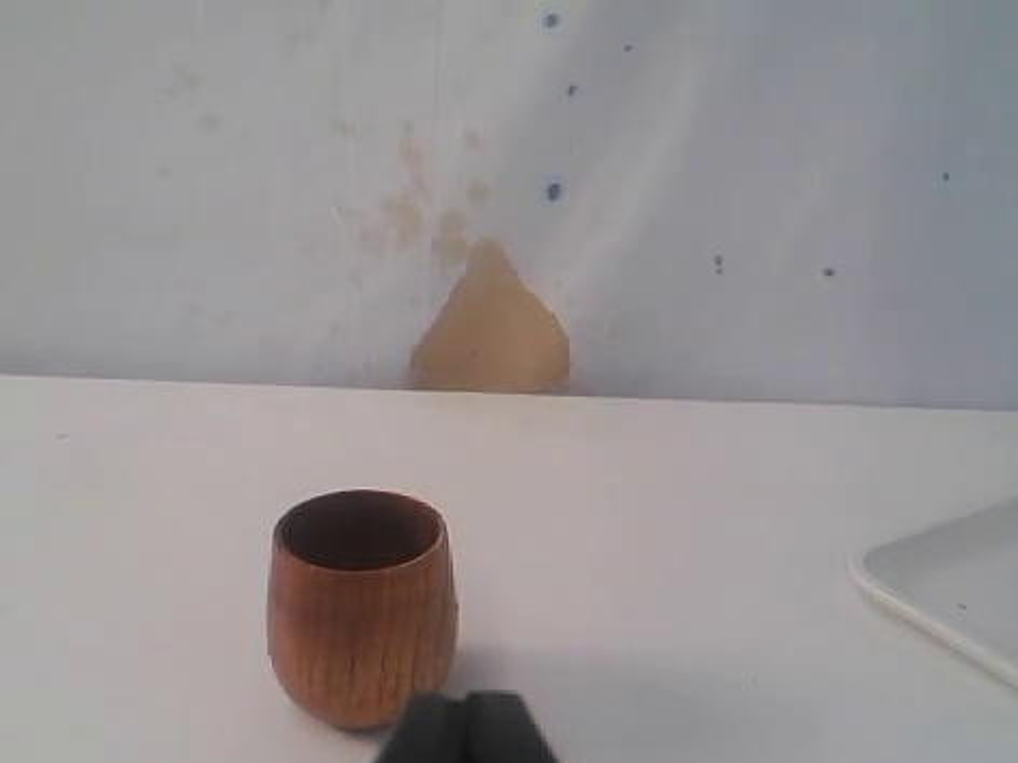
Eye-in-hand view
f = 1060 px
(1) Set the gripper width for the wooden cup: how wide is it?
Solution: About 71 millimetres across.
